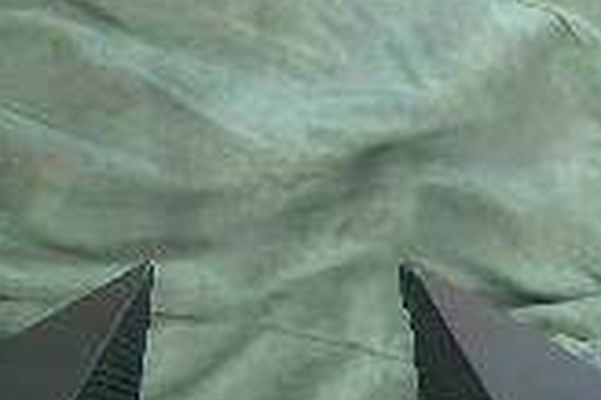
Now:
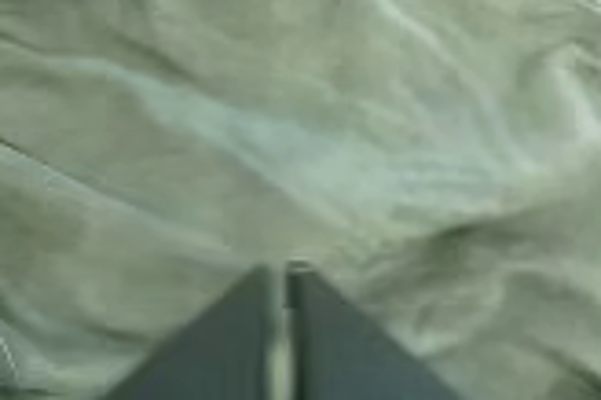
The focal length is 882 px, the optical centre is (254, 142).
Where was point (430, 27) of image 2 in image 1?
out of view
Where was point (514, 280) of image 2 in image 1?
[426, 193]
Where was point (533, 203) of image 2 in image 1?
[442, 122]
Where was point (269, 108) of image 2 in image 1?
[193, 47]
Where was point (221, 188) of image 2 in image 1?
[153, 119]
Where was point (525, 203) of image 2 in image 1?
[435, 122]
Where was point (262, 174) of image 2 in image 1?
[189, 105]
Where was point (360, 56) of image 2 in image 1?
out of view
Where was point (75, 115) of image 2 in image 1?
[17, 59]
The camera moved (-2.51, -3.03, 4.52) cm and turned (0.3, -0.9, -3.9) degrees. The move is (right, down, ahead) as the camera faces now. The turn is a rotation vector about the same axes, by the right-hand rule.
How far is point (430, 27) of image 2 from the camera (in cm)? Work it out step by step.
In image 1: out of view, so can't triangulate
Depth: about 41.3 cm
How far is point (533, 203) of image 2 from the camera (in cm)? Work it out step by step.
In image 1: (442, 122)
Lens distortion: small
With the camera's turn undone = (442, 122) rotated by (-0.3, 0.9, 3.9) degrees = (457, 140)
Disparity in x = 457 - 533 = -76 px
Pixels from centre = 457 - 254 = 203 px
Depth = (focal length * move right - pixels from centre * move ahead) / disparity = (882 * (-2.51) - 203 * 4.52) / (-76) = (-2213.82 - 917.56) / (-76) = -3131.38 / (-76) = 41.2 cm
